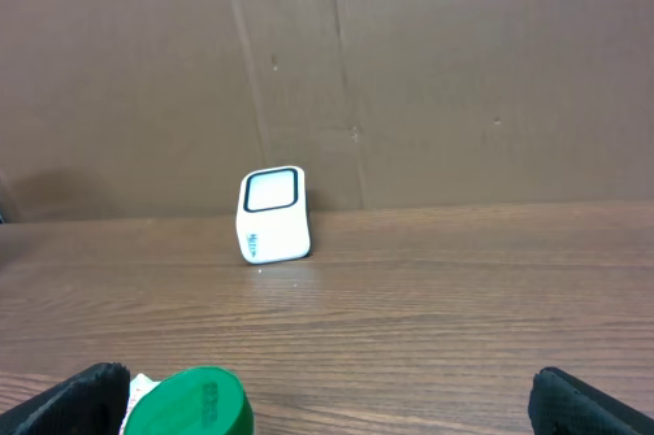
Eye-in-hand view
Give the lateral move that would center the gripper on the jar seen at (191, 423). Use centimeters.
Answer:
Left by 7.3 cm.
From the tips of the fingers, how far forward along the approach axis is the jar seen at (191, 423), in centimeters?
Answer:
8.6 cm.
